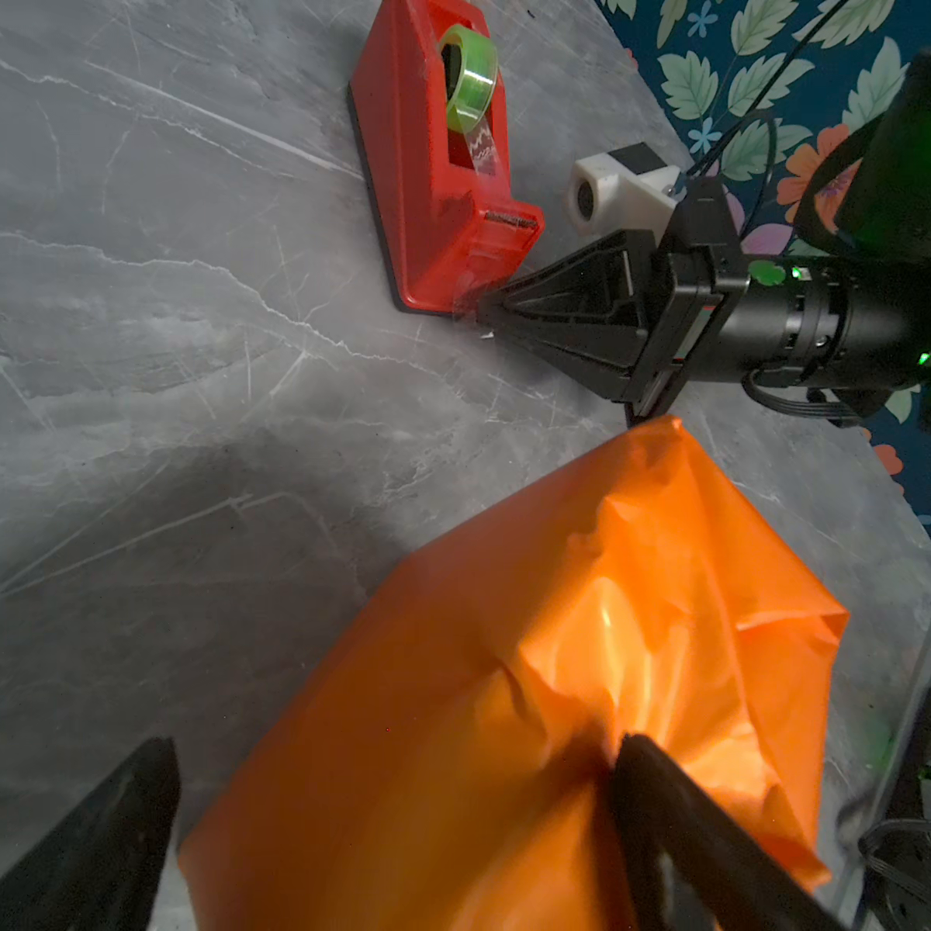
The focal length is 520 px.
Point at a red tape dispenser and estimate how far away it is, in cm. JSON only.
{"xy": [426, 95], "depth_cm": 25.0}
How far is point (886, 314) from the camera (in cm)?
22.0
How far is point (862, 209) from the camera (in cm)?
20.9
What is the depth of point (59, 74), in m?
0.228
